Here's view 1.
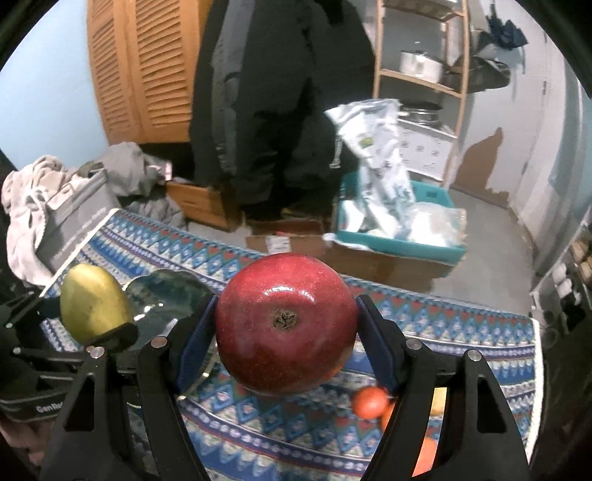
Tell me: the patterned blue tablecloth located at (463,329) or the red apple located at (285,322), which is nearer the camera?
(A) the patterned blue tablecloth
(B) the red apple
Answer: (B) the red apple
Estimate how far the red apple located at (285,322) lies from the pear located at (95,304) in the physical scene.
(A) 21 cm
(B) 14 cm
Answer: (B) 14 cm
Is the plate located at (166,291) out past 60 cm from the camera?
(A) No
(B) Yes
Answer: (A) No
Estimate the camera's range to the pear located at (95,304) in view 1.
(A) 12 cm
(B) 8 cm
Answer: (A) 12 cm
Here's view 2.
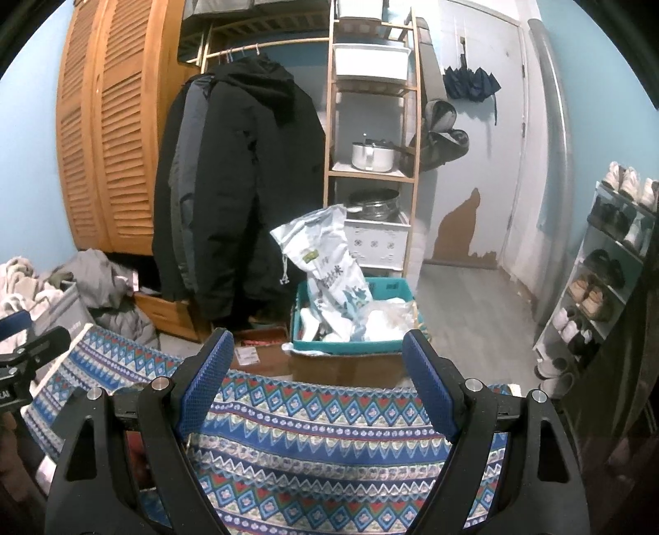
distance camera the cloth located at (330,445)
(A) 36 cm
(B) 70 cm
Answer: (A) 36 cm
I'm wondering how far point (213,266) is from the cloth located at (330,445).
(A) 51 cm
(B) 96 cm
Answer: (A) 51 cm
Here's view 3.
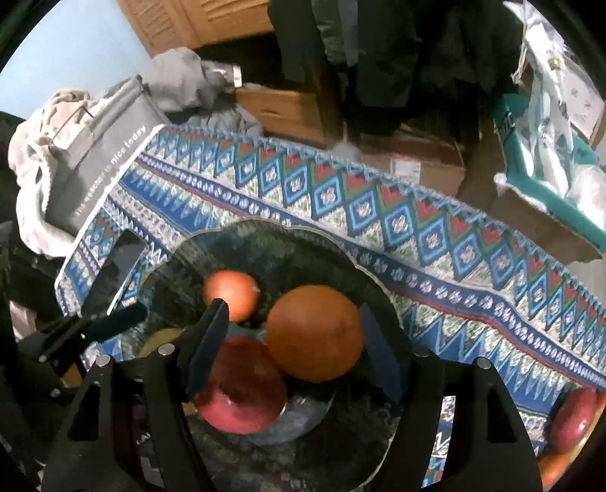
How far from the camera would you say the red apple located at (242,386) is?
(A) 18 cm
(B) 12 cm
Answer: (B) 12 cm
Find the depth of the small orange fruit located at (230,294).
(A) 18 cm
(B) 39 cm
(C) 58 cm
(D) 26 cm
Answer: (A) 18 cm
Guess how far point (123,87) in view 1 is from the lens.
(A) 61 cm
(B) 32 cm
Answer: (A) 61 cm
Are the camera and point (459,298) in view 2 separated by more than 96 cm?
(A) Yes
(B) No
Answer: (A) Yes
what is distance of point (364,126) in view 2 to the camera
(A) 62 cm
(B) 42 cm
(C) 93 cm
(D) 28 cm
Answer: (C) 93 cm
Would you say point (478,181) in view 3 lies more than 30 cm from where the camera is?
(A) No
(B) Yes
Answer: (B) Yes
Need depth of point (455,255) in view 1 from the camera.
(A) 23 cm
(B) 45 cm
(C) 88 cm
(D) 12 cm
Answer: (B) 45 cm
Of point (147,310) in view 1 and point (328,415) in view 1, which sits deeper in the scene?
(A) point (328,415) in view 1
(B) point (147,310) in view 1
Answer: (B) point (147,310) in view 1
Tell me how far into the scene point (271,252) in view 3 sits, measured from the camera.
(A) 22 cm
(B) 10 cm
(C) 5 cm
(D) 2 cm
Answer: (A) 22 cm
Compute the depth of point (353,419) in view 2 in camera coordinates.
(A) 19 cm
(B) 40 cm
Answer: (B) 40 cm
